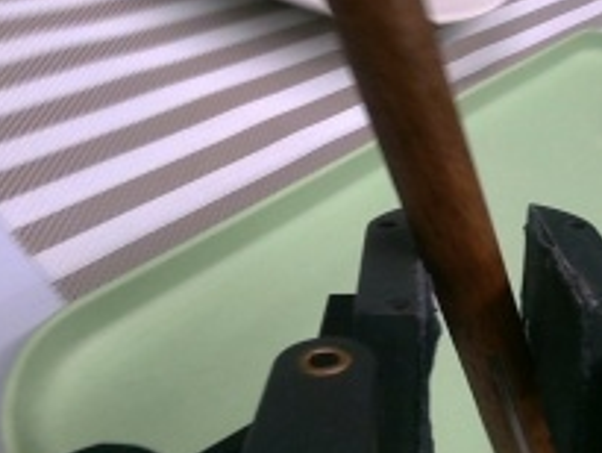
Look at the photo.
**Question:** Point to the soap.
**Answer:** not in the image

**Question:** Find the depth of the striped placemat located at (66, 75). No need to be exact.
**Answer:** 10 in

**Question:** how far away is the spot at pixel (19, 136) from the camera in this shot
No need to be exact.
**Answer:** 9 in

